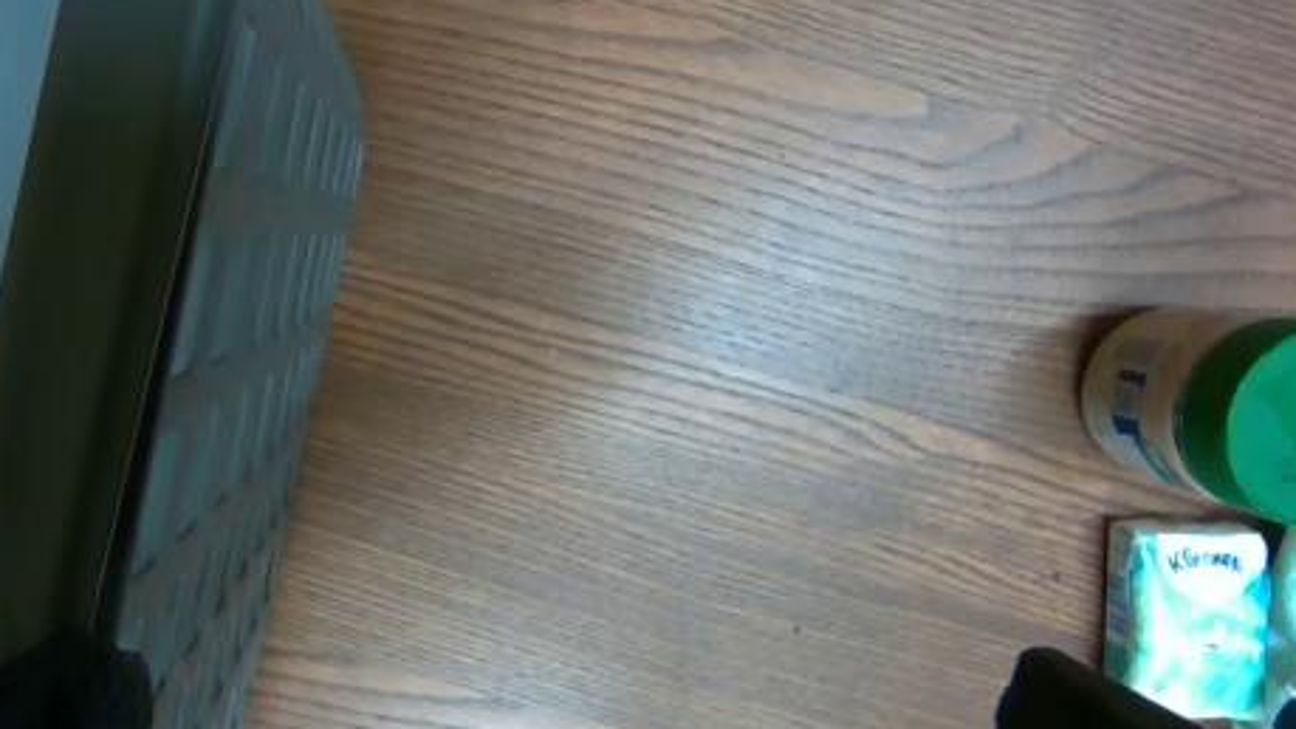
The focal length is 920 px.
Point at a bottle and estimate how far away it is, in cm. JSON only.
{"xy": [1272, 411], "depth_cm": 28.5}
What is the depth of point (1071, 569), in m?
0.38
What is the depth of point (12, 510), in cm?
9.9
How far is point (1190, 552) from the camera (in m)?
0.35
